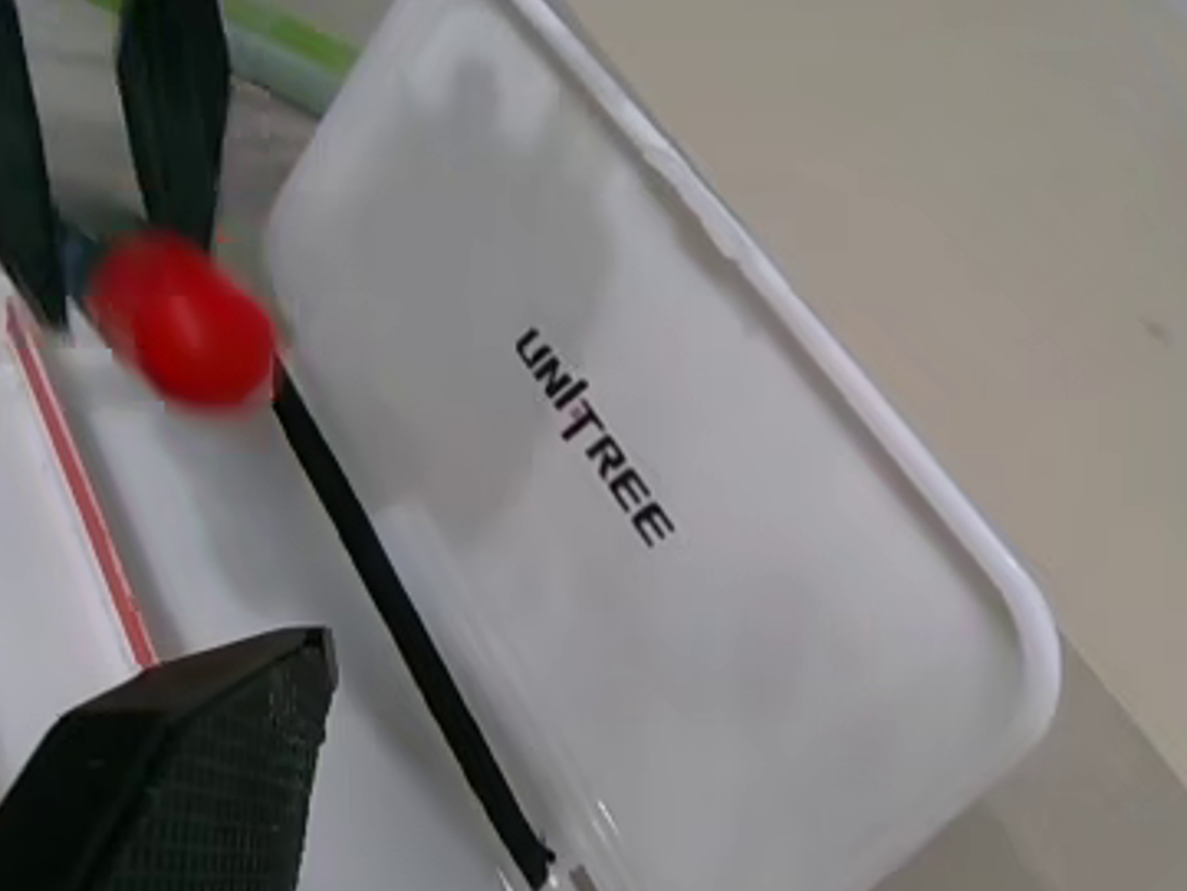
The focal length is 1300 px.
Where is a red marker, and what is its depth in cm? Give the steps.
Location: (169, 310)
Edges: (107, 255), (264, 400)
Apparent size = √((264 − 107)² + (400 − 255)²) = 214 px
True size ≈ 3.4 cm
Distance from the camera = focal length × true size / apparent size = 1300 × 3.4 / 214 = 20.7 cm
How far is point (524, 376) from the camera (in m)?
0.25
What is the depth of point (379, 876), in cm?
22.3
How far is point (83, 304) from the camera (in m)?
0.22
